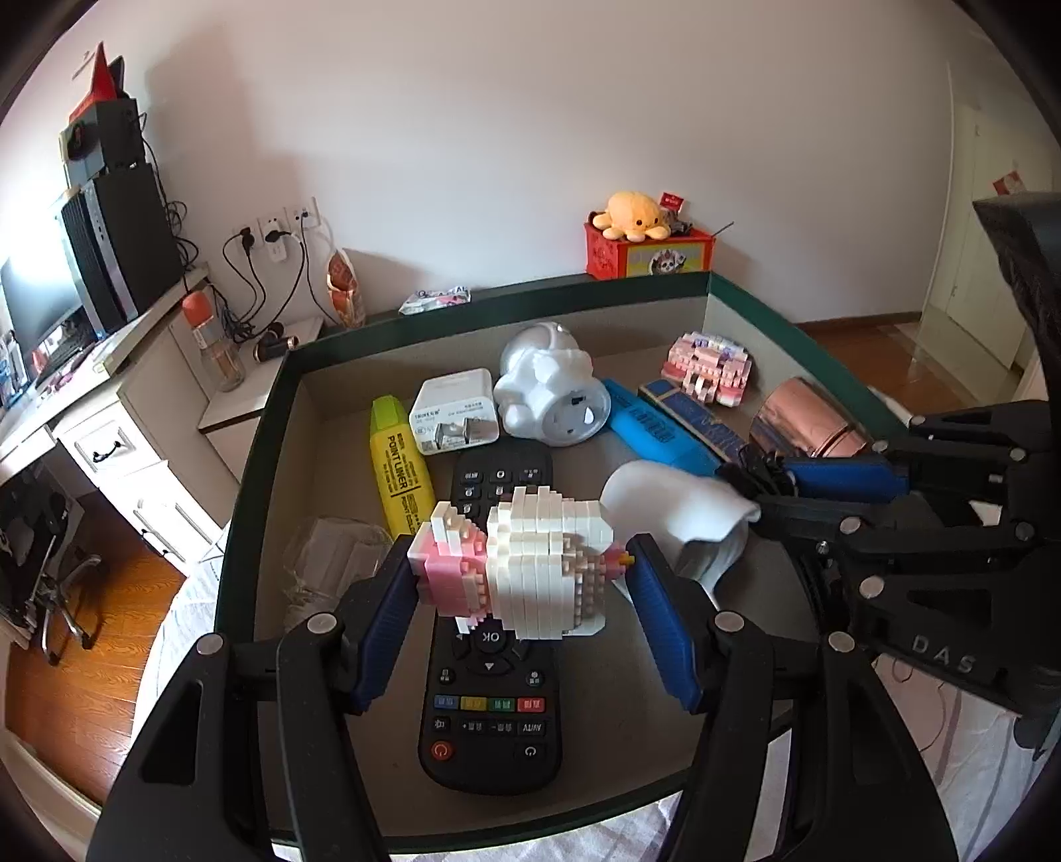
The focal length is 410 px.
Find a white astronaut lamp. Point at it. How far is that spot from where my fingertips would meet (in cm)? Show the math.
Where the fingertips would meet: at (520, 542), depth ≈ 13.1 cm
White astronaut lamp: at (551, 390), depth ≈ 17.7 cm
Ahead = object depth − fingertip depth = 17.7 − 13.1 = 4.6 cm
Right of the fingertips ≈ 1.3 cm
Down from the fingertips ≈ -5.5 cm
Straight-line distance = √(ahead² + right² + down²) = √(4.6² + 1.3² + (-5.5)²) = 7.3 cm
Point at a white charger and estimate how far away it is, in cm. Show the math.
Position in the image: (453, 418)
Edges: (409, 421), (494, 403)
Apparent size = √((494 − 409)² + (421 − 403)²) = 87 px
Actual size ≈ 4.0 cm
Depth = focal length × actual size ÷ apparent size = 410 × 4.0 ÷ 87 = 18.9 cm
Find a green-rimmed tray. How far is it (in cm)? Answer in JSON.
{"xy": [271, 414], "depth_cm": 17.0}
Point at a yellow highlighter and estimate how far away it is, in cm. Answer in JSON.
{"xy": [398, 464], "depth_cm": 18.7}
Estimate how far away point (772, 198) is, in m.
1.099
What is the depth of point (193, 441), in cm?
71.7
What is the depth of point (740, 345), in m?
0.231
